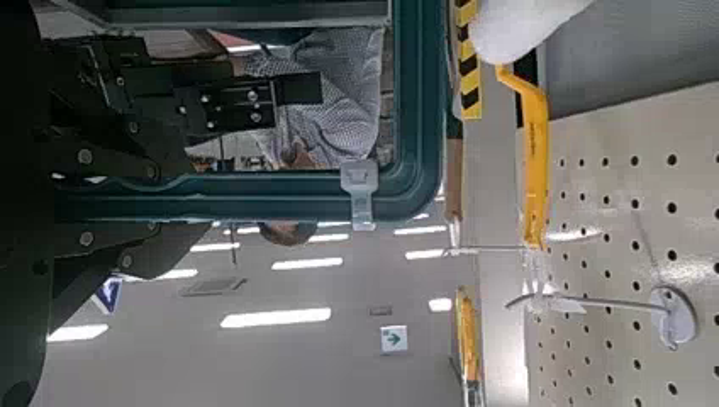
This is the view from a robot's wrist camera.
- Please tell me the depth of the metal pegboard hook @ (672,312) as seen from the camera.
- 221 millimeters.
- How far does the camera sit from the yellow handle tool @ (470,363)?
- 390 millimeters.
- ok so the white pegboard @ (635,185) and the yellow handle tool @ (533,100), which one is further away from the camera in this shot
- The white pegboard.
